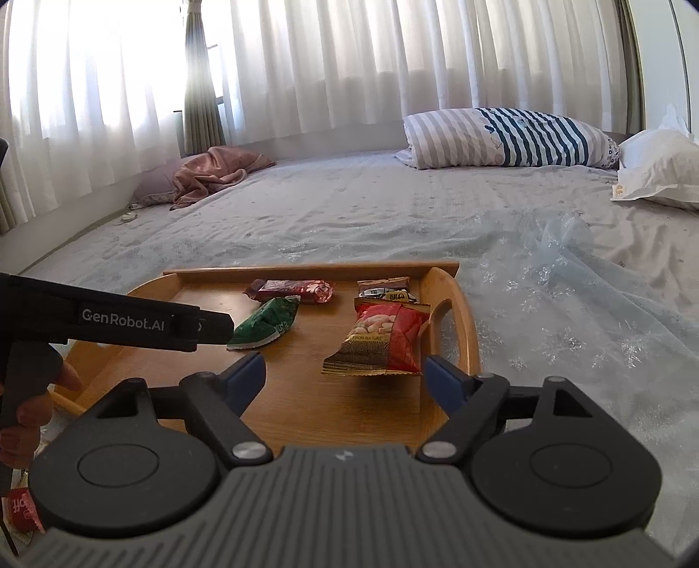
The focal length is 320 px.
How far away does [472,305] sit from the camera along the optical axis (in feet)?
0.96

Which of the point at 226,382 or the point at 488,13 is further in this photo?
the point at 488,13

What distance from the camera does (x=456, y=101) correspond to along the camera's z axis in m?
1.32

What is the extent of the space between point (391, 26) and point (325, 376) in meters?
1.61

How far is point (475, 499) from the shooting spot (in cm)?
4.1

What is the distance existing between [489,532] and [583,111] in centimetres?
182.3

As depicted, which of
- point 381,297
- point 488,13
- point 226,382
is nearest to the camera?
point 226,382

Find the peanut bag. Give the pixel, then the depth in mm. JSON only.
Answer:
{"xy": [384, 342], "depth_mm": 206}

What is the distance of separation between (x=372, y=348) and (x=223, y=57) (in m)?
1.84

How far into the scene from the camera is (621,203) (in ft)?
1.84

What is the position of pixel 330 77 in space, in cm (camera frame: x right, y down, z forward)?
(-7.5, -98.0, 139.1)

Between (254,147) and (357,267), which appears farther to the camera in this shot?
(254,147)

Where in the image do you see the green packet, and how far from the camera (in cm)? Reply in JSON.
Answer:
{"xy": [266, 323], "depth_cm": 26.6}

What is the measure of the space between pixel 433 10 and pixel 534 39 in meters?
0.52

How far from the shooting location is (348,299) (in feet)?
1.04

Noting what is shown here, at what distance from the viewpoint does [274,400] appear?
21.4 cm

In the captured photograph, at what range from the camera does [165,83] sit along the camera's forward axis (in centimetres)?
123.0

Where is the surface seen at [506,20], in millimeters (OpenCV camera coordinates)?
(768, -1225, 1046)

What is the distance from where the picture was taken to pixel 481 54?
1.17 meters
